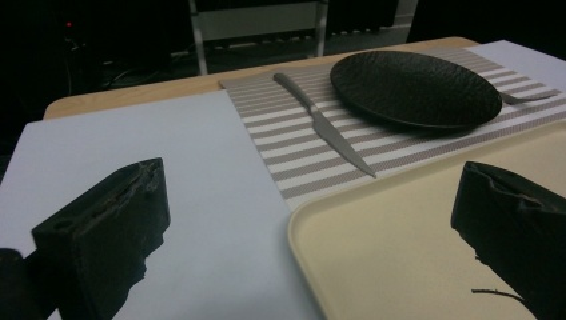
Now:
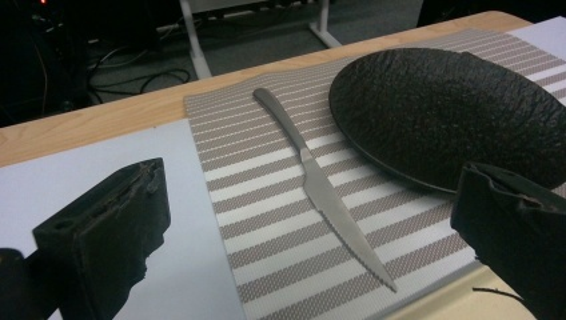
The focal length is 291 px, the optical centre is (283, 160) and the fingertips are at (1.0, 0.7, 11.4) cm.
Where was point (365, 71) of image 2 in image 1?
[356, 63]
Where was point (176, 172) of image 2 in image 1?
[219, 118]
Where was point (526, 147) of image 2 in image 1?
[467, 108]
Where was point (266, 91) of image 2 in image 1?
[283, 75]
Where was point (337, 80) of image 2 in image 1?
[336, 66]
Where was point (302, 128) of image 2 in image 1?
[311, 96]
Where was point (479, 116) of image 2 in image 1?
[436, 93]
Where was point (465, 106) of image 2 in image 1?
[427, 86]
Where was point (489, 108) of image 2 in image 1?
[443, 88]
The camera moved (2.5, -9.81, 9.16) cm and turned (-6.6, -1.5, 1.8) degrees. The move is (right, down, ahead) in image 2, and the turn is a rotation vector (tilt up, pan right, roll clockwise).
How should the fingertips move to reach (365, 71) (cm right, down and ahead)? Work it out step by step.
Match in image 1: (356, 63)
Lens distortion: small
With the camera's turn undone = (356, 63) rotated by (6.6, 1.5, -1.8) degrees = (364, 21)
Parallax in y = 21 - 71 = -50 px
Pixels from centre = 21 - 160 = -139 px
Depth = (focal length * move down - pixels from centre * move ahead) / parallax = (291 * (-9.81) - (-139) * 9.16) / (-50) = (-2854.71 - (-1273.24)) / (-50) = -1581.47 / (-50) = 31.6 cm
Right of the camera = (x - centre x) * depth / focal length = (365 - 283) * 31.6 / 291 = 8.9 cm
Down from the camera = (y - centre y) * depth / focal length = (71 - 160) * 31.6 / 291 = -9.7 cm
Offset = (right, down, depth) - fingertips = (8.9, -9.7, 31.6) - (1.0, 0.7, 11.4) = (7.9, -10.4, 20.2) cm
Would the fingertips close on that exact spot? no
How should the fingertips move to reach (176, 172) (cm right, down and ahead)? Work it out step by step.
Match in image 1: (219, 118)
Lens distortion: small
With the camera's turn undone = (219, 118) rotated by (6.6, 1.5, -1.8) degrees = (224, 85)
Parallax in y = 85 - 172 = -87 px
Pixels from centre = 85 - 160 = -75 px
Depth = (focal length * move down - pixels from centre * move ahead) / parallax = (291 * (-9.81) - (-75) * 9.16) / (-87) = (-2854.71 - (-687)) / (-87) = -2167.71 / (-87) = 24.9 cm
Right of the camera = (x - centre x) * depth / focal length = (176 - 283) * 24.9 / 291 = -9.2 cm
Down from the camera = (y - centre y) * depth / focal length = (172 - 160) * 24.9 / 291 = 1.0 cm
Offset = (right, down, depth) - fingertips = (-9.2, 1.0, 24.9) - (1.0, 0.7, 11.4) = (-10.2, 0.3, 13.5) cm
Would the fingertips close on that exact spot? no
